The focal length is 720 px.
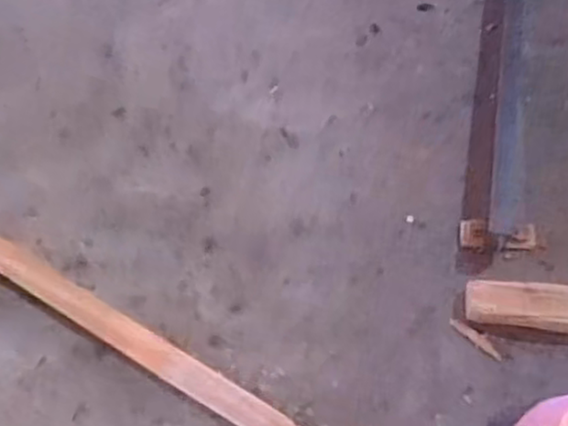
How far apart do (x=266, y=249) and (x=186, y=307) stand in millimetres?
191

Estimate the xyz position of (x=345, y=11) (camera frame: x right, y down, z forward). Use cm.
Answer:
(14.7, -47.7, 168.9)

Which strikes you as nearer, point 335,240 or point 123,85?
point 335,240

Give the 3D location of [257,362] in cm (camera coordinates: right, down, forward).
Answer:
(-4.7, 27.3, 132.2)

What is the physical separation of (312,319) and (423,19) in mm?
786

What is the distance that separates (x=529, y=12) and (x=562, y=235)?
610mm

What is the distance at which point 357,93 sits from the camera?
1.591 meters

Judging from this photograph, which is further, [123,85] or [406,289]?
[123,85]

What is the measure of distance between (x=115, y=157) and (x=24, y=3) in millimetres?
486

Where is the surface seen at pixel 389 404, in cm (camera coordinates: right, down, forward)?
(19.1, 34.6, 128.2)

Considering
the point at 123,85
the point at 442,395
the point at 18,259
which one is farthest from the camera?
the point at 123,85

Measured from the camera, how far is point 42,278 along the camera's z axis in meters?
1.410

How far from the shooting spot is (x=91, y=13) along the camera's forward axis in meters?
1.744

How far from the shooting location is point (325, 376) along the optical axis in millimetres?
1312

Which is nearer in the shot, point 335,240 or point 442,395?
point 442,395

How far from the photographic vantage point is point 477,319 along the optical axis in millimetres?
1316

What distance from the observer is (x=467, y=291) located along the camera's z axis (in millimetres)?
1315

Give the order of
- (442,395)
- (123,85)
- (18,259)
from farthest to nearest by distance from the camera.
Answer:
(123,85) > (18,259) > (442,395)

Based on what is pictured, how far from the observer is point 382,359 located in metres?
1.328

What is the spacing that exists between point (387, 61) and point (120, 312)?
0.802m

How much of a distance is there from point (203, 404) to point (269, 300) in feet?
0.739

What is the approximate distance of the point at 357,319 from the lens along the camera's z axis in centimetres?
136.1

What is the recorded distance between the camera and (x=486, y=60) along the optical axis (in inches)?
63.72
